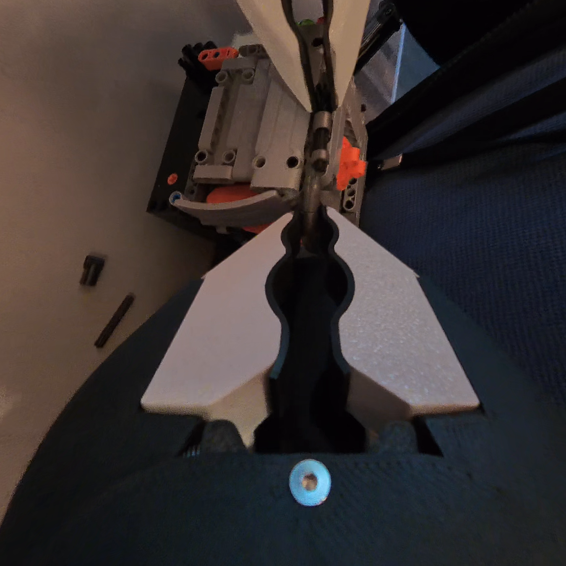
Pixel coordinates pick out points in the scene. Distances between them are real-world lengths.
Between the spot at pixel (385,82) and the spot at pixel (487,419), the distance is 99.4 inches.
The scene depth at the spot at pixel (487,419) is 2.4 inches.
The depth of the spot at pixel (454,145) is 6.7 inches.
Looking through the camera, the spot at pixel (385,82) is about 81.7 inches away.
